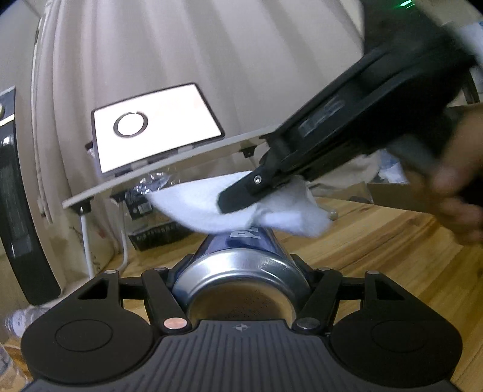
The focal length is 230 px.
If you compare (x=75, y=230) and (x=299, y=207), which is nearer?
(x=299, y=207)

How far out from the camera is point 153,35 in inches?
24.54

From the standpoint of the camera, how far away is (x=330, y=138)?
8.5cm

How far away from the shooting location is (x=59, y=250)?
439 mm

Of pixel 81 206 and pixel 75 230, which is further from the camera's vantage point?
pixel 75 230

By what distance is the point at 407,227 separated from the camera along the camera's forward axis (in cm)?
27.4

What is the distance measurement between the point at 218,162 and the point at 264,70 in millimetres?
384

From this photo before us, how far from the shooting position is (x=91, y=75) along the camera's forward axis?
23.95 inches

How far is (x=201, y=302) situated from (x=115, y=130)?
0.396m

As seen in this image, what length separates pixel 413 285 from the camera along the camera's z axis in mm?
167

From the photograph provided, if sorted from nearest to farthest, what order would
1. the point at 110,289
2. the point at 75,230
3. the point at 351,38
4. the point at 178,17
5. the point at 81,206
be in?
1. the point at 110,289
2. the point at 81,206
3. the point at 75,230
4. the point at 178,17
5. the point at 351,38

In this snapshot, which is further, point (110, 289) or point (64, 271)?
point (64, 271)

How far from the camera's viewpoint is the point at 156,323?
6.0 cm

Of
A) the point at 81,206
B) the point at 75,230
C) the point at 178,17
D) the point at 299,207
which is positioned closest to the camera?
the point at 299,207

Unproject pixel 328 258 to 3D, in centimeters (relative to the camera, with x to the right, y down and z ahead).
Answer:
(12.1, 7.7, 29.1)

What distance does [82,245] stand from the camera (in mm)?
505

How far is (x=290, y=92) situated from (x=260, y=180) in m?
0.737

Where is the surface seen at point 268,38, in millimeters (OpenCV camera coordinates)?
(104, -633, 695)

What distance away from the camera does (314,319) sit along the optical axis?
62mm

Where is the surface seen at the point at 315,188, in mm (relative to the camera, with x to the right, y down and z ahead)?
(266, -52, 778)

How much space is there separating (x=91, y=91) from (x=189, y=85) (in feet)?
1.634

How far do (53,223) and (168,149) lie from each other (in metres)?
0.407

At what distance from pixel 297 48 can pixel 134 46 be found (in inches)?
24.67
